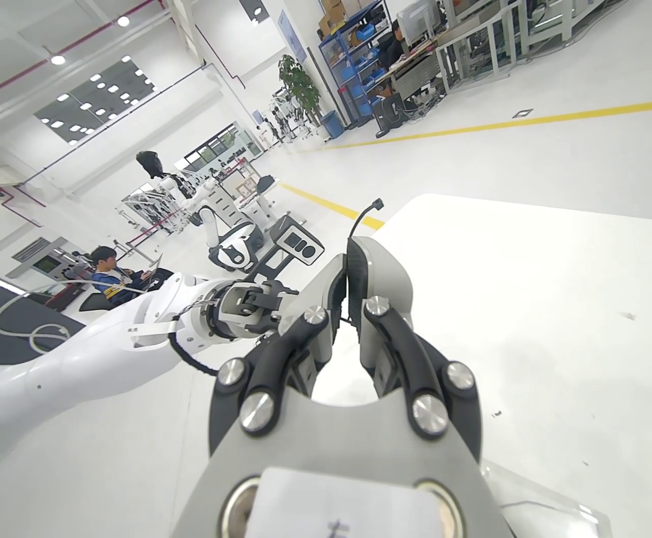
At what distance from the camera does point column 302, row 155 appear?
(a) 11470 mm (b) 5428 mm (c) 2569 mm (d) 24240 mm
(b) 5428 mm
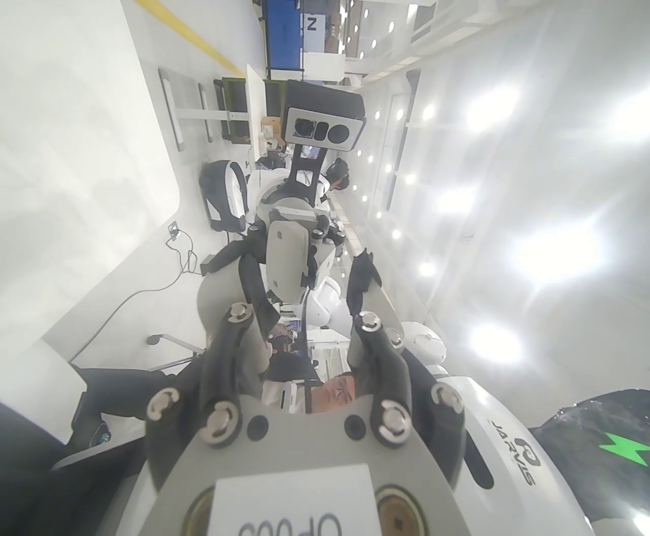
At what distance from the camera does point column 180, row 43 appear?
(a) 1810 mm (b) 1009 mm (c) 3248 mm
(a) 1810 mm
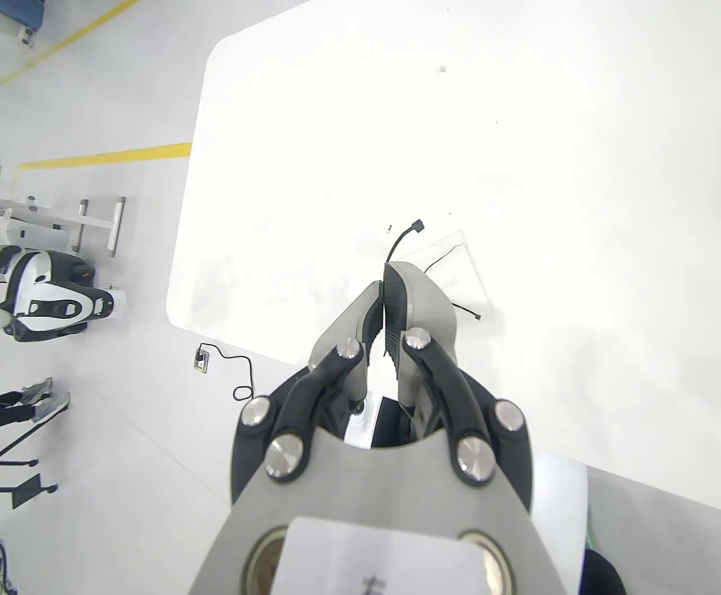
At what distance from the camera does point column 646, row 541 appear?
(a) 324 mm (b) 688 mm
(b) 688 mm
